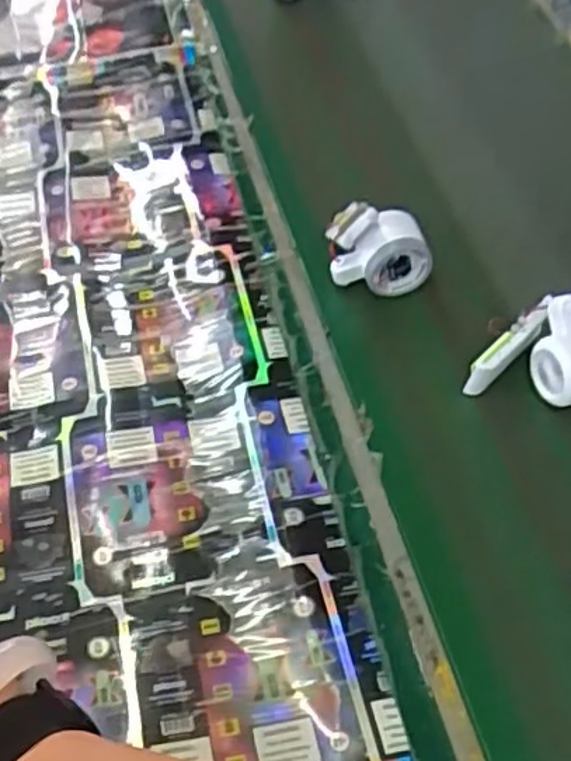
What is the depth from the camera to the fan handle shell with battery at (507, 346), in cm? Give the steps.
Opposite edges: (462, 391), (548, 308)
Physical size across the view ~ 9.9 cm
Size in pixels = sqrt((548 - 462)**2 + (391 - 308)**2) = 120 px
Focal length ~ 790 px
Distance from the camera = focal length * physical size / size in pixels = 790 * 9.9 / 120 = 65.2 cm
